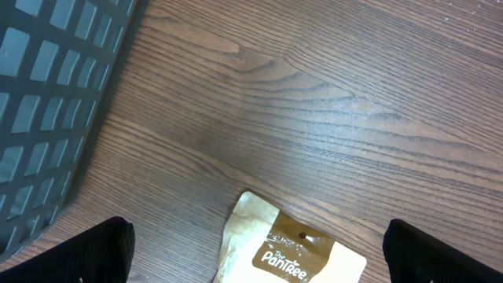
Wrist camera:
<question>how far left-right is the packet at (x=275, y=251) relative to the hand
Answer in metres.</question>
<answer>0.023 m right</answer>
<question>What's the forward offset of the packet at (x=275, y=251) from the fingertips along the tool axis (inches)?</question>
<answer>around 4.6 in</answer>
